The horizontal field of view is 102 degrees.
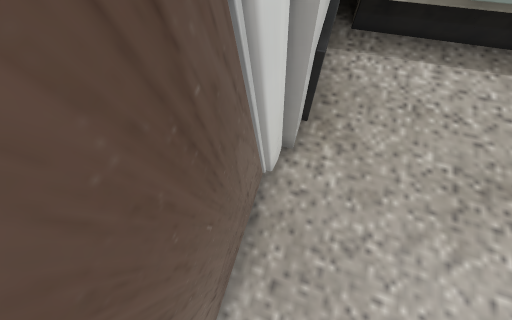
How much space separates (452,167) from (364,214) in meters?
0.164

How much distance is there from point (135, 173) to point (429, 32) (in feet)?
1.900

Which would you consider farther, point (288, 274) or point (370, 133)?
point (370, 133)

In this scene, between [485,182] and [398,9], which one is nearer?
[485,182]

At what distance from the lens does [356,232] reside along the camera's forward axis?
314 millimetres

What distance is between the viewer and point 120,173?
62 mm

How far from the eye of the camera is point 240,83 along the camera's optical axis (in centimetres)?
13.9

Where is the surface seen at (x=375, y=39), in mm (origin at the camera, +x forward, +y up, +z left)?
(442, 254, -252)

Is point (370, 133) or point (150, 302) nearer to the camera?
point (150, 302)

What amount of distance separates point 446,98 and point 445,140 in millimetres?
87

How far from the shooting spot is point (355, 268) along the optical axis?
297 millimetres

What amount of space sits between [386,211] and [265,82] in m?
0.287

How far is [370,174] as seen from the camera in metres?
0.343

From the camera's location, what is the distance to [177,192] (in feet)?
0.319

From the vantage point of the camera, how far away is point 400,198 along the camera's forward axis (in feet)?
1.067

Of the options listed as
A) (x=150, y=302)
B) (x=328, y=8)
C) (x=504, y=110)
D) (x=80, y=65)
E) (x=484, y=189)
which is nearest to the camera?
(x=80, y=65)

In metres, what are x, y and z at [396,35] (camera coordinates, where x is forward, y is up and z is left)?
(0.440, 0.261, -0.295)

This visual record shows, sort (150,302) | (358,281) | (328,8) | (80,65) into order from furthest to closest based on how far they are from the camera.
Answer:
(358,281)
(328,8)
(150,302)
(80,65)

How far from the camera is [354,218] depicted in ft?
1.053

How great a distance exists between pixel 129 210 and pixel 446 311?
1.296ft

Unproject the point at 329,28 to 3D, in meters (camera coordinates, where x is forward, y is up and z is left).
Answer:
(0.255, 0.160, -0.089)

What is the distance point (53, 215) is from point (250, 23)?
0.388 feet

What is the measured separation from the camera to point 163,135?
7.7 cm
